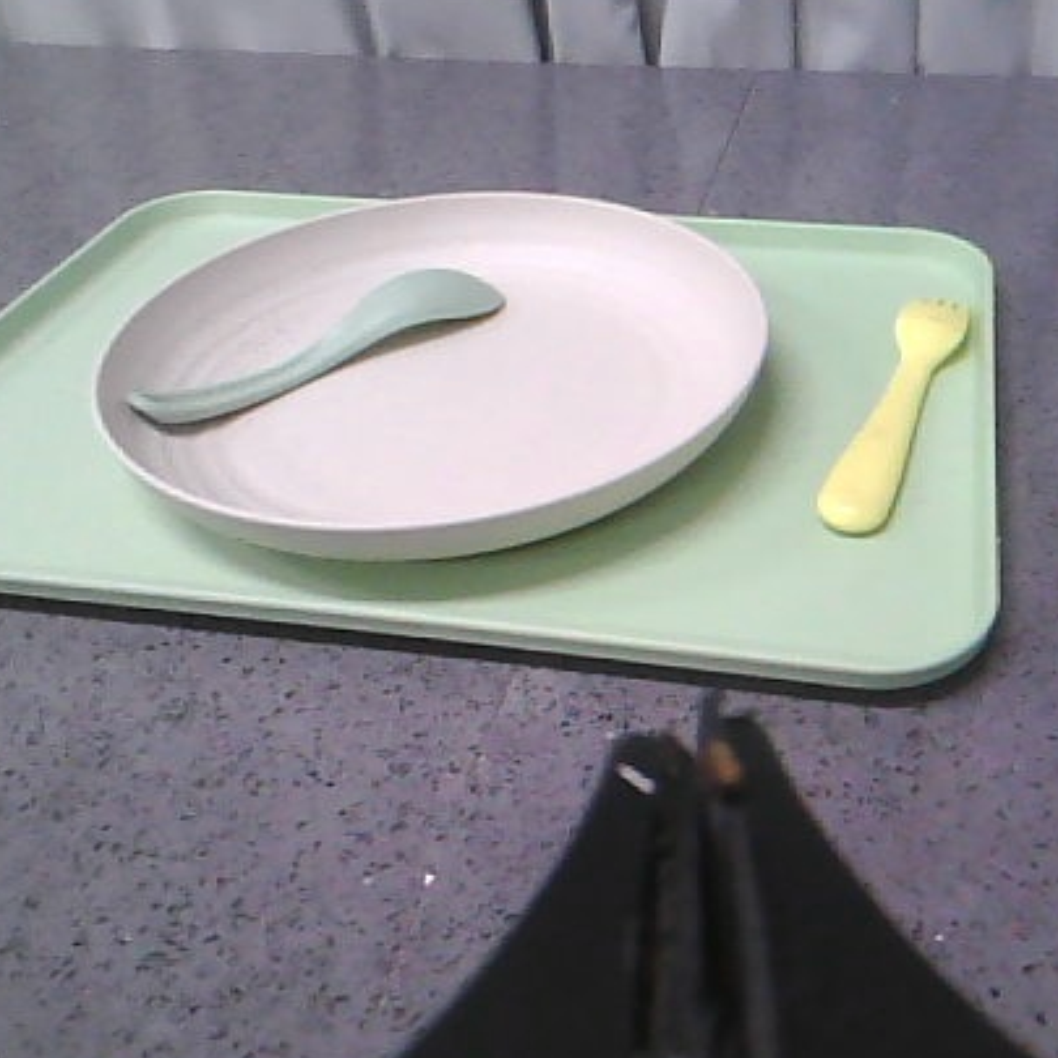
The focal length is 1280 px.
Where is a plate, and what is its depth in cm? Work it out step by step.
Location: (505, 429)
Edges: (100, 425), (767, 329)
Apparent size = √((767 - 100)² + (425 - 329)²) = 674 px
Real size ≈ 21.6 cm
Distance = focal length · real size / apparent size = 1280 · 21.6 / 674 = 41.0 cm
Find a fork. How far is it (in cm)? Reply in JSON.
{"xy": [860, 492], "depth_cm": 39.7}
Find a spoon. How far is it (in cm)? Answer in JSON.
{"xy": [429, 296], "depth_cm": 49.0}
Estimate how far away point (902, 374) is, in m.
0.46
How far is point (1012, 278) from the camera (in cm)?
53.0
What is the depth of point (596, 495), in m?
0.37
